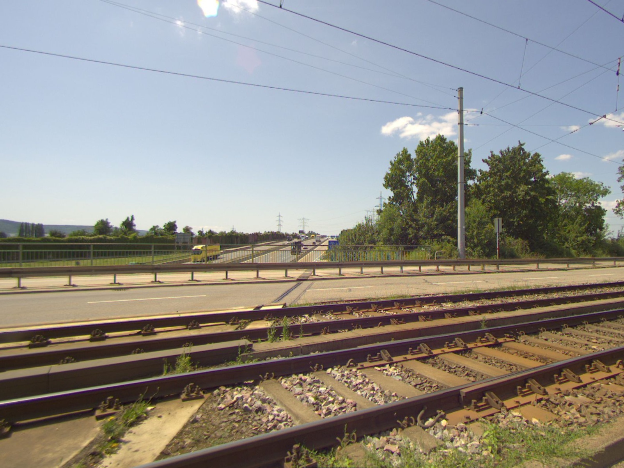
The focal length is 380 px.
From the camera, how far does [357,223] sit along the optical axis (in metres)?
31.7

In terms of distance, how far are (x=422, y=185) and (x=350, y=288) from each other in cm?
2125

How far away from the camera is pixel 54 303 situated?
1028cm

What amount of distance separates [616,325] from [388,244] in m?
22.9

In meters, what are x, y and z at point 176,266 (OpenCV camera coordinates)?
(-5.09, 1.20, 14.93)

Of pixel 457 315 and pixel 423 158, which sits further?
pixel 423 158

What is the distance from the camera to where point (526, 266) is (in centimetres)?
2603

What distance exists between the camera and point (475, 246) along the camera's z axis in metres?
29.6

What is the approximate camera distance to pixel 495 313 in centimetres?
751

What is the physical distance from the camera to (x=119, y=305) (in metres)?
9.64

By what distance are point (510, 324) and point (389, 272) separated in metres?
13.4

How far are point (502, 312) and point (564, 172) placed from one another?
4424 centimetres

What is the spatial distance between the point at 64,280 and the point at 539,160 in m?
37.3

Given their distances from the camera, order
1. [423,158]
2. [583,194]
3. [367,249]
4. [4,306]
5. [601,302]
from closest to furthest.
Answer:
[601,302]
[4,306]
[367,249]
[423,158]
[583,194]

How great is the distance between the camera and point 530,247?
1310 inches

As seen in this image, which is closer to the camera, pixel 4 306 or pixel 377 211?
pixel 4 306

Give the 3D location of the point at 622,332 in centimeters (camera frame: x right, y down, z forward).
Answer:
(545, 165, 637)

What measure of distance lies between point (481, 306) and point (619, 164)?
6623 cm

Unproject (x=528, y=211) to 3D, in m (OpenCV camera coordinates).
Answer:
(19.14, -1.89, 32.75)

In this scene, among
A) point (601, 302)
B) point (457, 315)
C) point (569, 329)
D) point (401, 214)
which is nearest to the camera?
point (569, 329)

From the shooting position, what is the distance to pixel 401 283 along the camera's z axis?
50.0 feet

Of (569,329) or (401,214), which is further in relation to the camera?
(401,214)

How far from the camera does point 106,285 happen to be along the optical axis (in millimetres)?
14036
